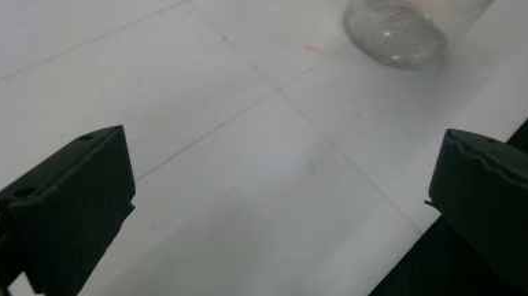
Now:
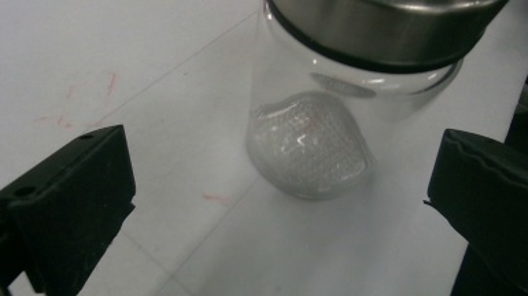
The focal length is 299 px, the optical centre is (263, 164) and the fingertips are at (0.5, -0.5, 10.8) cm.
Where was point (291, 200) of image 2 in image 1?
[375, 64]
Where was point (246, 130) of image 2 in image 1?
[343, 10]
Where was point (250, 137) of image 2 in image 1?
[346, 17]
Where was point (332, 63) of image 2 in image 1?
out of view
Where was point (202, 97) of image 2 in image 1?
out of view
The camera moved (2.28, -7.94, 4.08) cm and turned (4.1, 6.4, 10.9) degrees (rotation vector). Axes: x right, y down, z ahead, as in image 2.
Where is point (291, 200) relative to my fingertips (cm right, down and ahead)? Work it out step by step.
In image 1: (375, 64)
Lens distortion: small
With the camera's turn undone = (375, 64) rotated by (-4.1, -6.4, -10.9) degrees = (319, 75)
Parallax in y = 75 − 200 = -125 px
Pixels from centre = 75 − 164 = -89 px
Depth = (focal length × move down − pixels from centre × move ahead) / parallax = (299 × (-7.94) − (-89) × 4.08) / (-125) = (-2374.06 − (-363.12)) / (-125) = -2010.94 / (-125) = 16.1 cm
Right of the camera = (x − centre x) × depth / focal length = (291 − 263) × 16.1 / 299 = 1.5 cm
Down from the camera = (y − centre y) × depth / focal length = (200 − 164) × 16.1 / 299 = 1.9 cm
From the fingertips = (right, down, depth) − fingertips = (1.5, 1.9, 16.1) − (0.5, -0.5, 10.8) = (1.0, 2.4, 5.3) cm
Between the fingers? no
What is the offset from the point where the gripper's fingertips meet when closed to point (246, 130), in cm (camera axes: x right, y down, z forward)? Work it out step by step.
In image 1: (343, 10)
Lens distortion: small
With the camera's turn undone = (343, 10) rotated by (-4.1, -6.4, -10.9) degrees = (279, 30)
Parallax in y = 30 − 130 = -100 px
Pixels from centre = 30 − 164 = -134 px
Depth = (focal length × move down − pixels from centre × move ahead) / parallax = (299 × (-7.94) − (-134) × 4.08) / (-100) = (-2374.06 − (-546.72)) / (-100) = -1827.34 / (-100) = 18.3 cm
Right of the camera = (x − centre x) × depth / focal length = (246 − 263) × 18.3 / 299 = -1.0 cm
Down from the camera = (y − centre y) × depth / focal length = (130 − 164) × 18.3 / 299 = -2.1 cm
From the fingertips = (right, down, depth) − fingertips = (-1.0, -2.1, 18.3) − (0.5, -0.5, 10.8) = (-1.5, -1.6, 7.5) cm
Between the fingers? no
